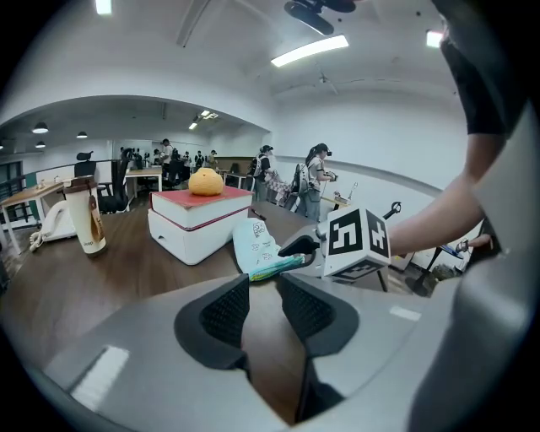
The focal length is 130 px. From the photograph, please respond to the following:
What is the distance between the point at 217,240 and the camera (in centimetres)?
31.0

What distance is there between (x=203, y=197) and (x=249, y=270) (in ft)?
0.657

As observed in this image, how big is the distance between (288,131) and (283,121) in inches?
14.29

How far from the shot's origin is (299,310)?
3.22 inches

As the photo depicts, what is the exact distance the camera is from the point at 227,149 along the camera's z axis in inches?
195.25

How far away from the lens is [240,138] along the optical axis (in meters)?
4.343

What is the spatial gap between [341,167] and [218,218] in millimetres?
3000

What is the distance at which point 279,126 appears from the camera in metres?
3.219

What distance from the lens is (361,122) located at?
6.337 ft

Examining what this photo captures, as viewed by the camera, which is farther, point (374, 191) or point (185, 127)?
point (185, 127)

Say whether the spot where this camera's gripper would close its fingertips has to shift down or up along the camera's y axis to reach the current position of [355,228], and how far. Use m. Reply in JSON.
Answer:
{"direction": "up", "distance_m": 0.037}

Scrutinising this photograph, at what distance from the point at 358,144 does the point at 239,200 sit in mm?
2963

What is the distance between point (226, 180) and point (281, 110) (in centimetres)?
321.1

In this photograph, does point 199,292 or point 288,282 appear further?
point 288,282

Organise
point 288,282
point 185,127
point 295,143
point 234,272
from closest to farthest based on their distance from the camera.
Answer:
point 288,282 < point 234,272 < point 295,143 < point 185,127

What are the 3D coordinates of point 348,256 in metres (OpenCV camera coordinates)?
(0.090, 0.047, 0.123)

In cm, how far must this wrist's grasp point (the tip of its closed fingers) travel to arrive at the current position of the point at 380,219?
15.0

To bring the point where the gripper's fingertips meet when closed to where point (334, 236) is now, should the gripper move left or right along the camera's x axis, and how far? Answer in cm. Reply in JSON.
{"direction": "right", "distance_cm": 8.0}

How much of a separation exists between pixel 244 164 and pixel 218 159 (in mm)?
1839

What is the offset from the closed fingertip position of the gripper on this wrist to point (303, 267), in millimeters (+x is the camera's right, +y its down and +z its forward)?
(55, 42, 100)

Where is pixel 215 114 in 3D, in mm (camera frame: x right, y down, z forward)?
(-1204, -2320, 2388)

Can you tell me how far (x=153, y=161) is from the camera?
3582mm

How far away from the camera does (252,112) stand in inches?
105.91

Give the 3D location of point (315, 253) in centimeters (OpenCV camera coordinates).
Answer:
(8.2, 6.7, 20.2)

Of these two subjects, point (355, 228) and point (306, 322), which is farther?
point (355, 228)

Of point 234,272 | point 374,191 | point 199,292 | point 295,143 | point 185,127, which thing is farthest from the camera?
point 185,127

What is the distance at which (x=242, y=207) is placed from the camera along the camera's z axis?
40.3 cm
